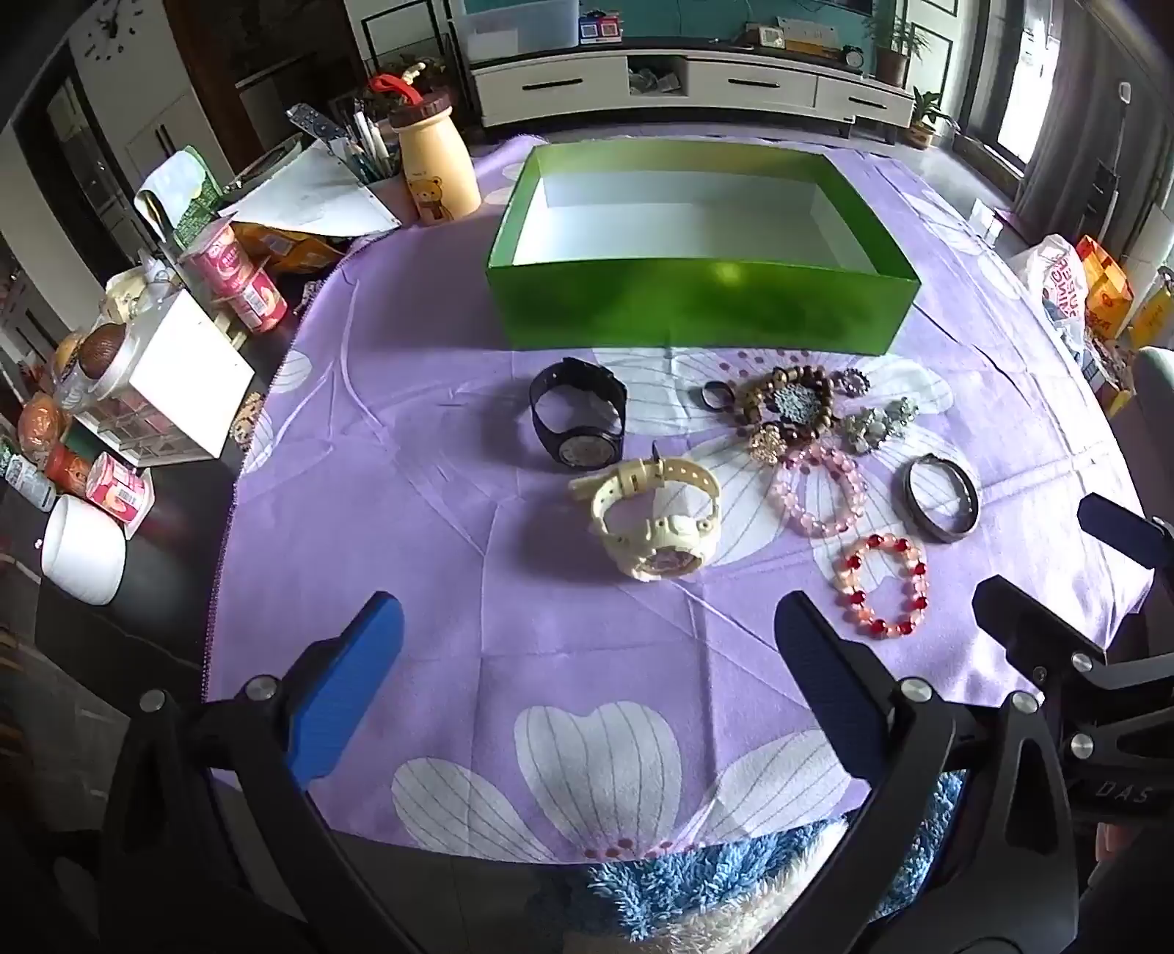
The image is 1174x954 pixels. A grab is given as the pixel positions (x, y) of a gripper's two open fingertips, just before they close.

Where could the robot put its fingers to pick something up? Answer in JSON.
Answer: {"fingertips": [[527, 386], [644, 404]]}

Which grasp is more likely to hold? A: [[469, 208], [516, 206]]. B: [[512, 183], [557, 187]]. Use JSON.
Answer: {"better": "B", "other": "finger_hits_object"}

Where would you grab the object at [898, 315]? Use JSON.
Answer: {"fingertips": [[495, 228], [550, 217]]}

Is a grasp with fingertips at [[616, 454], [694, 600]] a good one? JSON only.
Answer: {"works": true}

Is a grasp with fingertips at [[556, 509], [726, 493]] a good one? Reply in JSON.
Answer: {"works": true}

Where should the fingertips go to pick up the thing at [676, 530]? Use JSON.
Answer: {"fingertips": [[571, 511], [737, 528]]}

